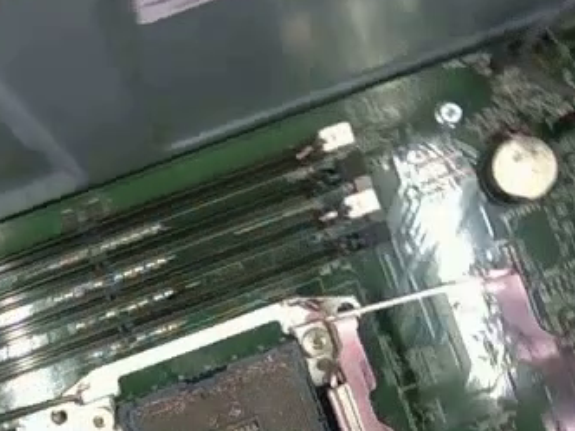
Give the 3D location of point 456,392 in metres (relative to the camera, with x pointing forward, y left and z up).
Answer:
(0.219, -0.052, -0.056)

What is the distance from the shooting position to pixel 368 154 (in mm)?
224

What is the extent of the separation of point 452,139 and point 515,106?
0.075ft

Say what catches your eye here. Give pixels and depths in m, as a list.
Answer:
- cpu socket (208, 388): 0.206 m

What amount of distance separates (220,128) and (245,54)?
0.193 ft

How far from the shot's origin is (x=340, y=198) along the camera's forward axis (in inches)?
8.21

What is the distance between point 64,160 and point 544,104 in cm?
15.1

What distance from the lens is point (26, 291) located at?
204 mm

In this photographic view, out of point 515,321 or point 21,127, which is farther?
point 515,321

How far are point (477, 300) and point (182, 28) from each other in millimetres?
139

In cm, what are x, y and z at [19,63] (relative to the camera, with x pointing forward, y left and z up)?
(11.1, 4.4, 2.5)

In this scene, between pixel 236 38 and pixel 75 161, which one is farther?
pixel 75 161

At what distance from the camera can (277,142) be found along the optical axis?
0.218m

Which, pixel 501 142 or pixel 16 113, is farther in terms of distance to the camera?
pixel 501 142

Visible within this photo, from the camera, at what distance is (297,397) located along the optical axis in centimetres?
20.8

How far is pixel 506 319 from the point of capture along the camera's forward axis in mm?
223

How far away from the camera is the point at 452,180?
22.6 cm

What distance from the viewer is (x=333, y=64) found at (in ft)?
0.634
